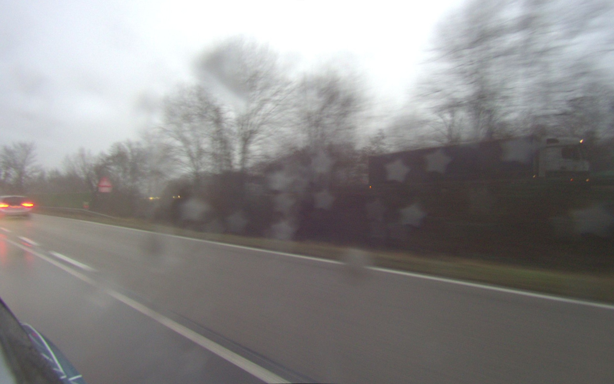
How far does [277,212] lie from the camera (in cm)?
1364

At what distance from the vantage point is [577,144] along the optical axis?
32.1 feet

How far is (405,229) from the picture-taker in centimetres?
1072

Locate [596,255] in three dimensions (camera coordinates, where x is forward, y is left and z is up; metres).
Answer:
(7.01, -6.46, -1.38)

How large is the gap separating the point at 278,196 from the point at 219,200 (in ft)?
15.5

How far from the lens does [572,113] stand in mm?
11041

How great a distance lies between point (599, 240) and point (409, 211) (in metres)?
4.66

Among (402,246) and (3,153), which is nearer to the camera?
(402,246)

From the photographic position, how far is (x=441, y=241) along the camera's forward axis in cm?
993

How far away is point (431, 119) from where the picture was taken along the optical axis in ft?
40.7

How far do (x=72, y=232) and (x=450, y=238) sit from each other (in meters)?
14.8

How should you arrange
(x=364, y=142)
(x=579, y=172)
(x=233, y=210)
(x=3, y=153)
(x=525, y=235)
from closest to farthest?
(x=579, y=172)
(x=525, y=235)
(x=364, y=142)
(x=233, y=210)
(x=3, y=153)

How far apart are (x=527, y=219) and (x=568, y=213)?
90 cm

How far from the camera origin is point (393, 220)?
11.0 meters

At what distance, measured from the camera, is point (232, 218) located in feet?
50.0

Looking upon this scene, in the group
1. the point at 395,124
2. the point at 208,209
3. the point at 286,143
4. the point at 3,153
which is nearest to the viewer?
the point at 395,124

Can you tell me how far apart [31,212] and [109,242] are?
49.0 ft

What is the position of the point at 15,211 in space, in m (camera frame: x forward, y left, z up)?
(19.67, 17.67, -1.22)

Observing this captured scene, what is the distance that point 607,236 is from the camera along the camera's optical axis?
644 centimetres

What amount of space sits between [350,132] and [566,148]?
6782 mm

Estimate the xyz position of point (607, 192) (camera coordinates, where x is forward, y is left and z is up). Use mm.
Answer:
(7577, -7239, -33)

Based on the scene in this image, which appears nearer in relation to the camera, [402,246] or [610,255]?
[610,255]

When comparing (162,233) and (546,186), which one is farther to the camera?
(162,233)
